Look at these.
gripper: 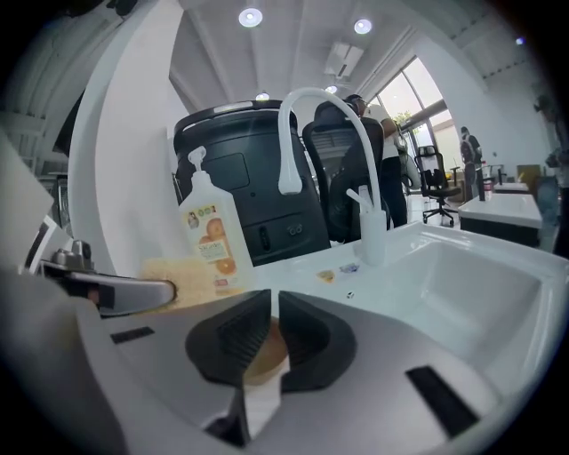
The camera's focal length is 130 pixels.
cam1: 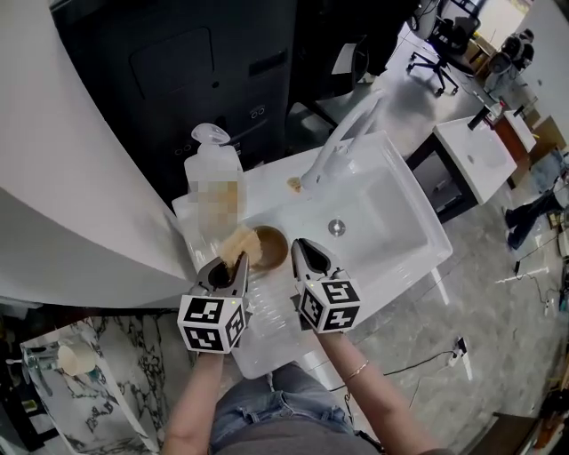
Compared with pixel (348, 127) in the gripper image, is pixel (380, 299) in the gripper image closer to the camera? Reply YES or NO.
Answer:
YES.
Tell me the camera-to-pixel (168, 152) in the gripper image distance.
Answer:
About 12.7 in.
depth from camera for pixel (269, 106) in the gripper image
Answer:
About 14.7 in.
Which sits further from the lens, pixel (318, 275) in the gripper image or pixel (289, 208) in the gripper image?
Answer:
Pixel (289, 208) in the gripper image.
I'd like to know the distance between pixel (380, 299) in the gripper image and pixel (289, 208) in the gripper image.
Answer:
About 14.7 in.
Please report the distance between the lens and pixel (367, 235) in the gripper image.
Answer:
About 10.2 in.
